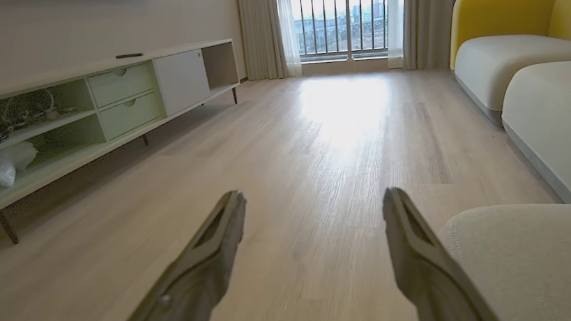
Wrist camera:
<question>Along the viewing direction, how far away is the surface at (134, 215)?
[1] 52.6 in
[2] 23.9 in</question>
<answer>1</answer>
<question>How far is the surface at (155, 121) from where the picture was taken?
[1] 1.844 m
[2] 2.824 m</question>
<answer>1</answer>
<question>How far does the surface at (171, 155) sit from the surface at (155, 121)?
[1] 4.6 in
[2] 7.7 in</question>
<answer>2</answer>
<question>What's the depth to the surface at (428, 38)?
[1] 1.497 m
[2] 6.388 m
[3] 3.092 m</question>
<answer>3</answer>
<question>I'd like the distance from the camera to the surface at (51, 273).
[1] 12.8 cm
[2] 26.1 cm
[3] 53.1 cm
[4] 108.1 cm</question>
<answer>4</answer>
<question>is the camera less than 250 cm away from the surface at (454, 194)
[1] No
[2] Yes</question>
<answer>2</answer>
